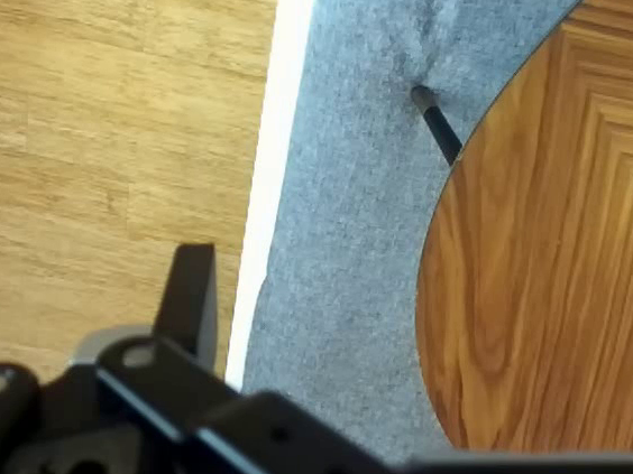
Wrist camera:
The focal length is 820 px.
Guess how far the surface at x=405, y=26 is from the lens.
The camera is separated from the surface at x=405, y=26 by 0.941 m.
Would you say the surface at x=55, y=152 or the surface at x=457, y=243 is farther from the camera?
When the surface at x=55, y=152 and the surface at x=457, y=243 are compared by camera distance, the farther is the surface at x=55, y=152.
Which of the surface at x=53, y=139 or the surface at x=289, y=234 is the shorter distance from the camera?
The nearer to the camera, of the surface at x=53, y=139 and the surface at x=289, y=234, is the surface at x=289, y=234.
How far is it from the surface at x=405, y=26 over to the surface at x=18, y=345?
The segment joining the surface at x=405, y=26 and the surface at x=18, y=345 has a length of 1.369 m.
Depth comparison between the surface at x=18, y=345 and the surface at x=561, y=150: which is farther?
Of the surface at x=18, y=345 and the surface at x=561, y=150, the one with the larger depth is the surface at x=18, y=345.
